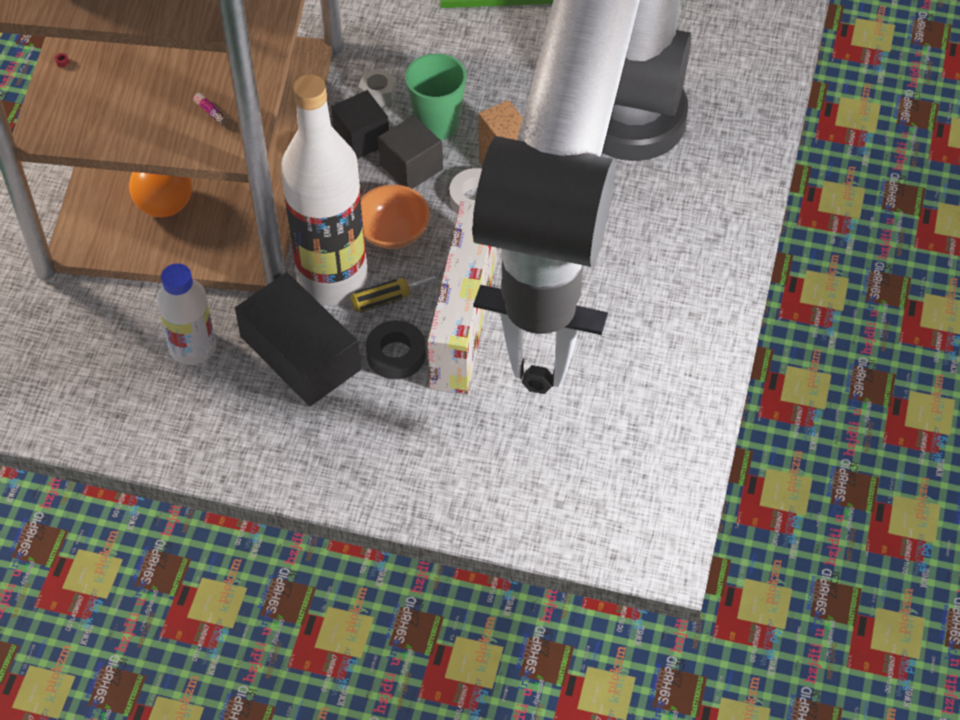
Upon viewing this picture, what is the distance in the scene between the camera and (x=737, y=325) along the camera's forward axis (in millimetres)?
1992

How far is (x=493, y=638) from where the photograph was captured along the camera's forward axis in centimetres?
278.0

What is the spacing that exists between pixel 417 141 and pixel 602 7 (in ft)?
1.676

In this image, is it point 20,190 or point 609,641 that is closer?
point 20,190

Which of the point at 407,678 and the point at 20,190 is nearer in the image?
the point at 20,190

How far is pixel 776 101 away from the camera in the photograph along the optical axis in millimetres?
2165

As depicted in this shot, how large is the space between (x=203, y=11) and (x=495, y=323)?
0.473m

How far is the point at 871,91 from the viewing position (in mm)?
3370

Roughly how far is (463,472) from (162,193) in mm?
448

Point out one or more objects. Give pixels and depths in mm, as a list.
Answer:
- screwdriver (384, 293): 1993 mm
- battery (210, 109): 1888 mm

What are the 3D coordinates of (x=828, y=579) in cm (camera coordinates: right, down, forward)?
(52.0, 32.8, 283.1)

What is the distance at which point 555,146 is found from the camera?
1.558 metres

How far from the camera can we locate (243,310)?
193.9cm

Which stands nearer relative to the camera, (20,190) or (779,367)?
(20,190)

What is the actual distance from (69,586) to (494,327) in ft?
3.653

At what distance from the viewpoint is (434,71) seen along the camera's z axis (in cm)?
211.6

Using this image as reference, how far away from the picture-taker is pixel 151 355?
1.975 metres

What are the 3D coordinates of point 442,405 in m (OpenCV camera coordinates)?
(-0.038, 0.047, 1.939)
